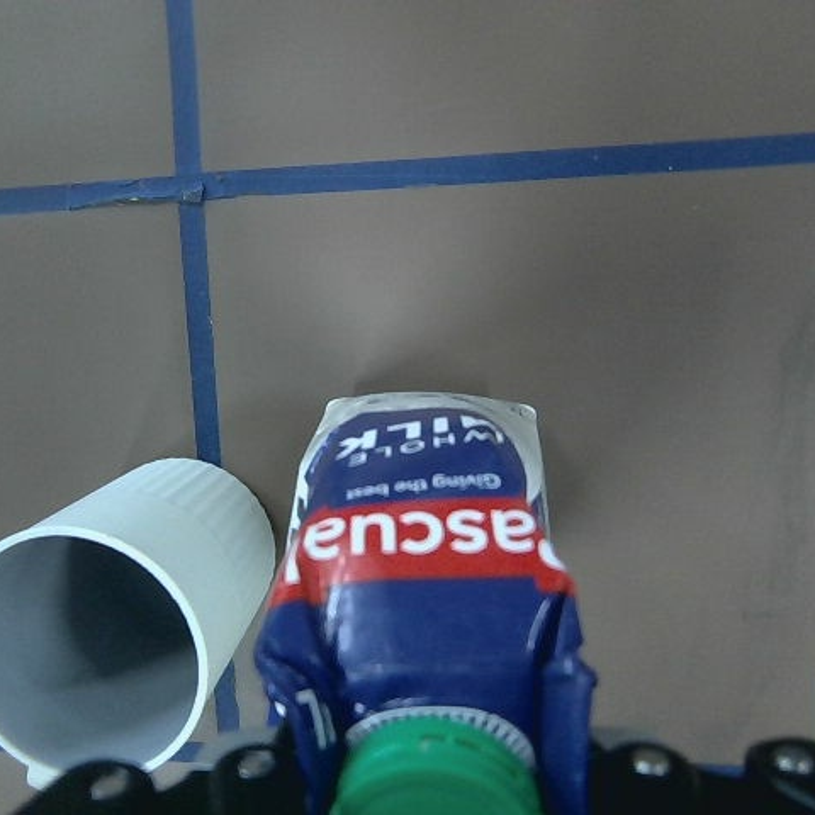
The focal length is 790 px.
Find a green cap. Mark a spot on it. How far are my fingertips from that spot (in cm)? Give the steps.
Where the fingertips would meet: at (406, 697), depth ≈ 16.0 cm
Green cap: at (423, 764), depth ≈ 10.6 cm
Forward = object depth − fingertip depth = 10.6 − 16.0 = -5.4 cm
Right of the fingertips ≈ -0.1 cm
Down from the fingertips ≈ -1.1 cm
Distance = √(forward² + right² + down²) = √((-5.4)² + (-0.1)² + (-1.1)²) = 5.5 cm
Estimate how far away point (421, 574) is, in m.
0.13
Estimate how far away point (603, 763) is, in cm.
11.0
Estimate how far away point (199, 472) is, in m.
0.30
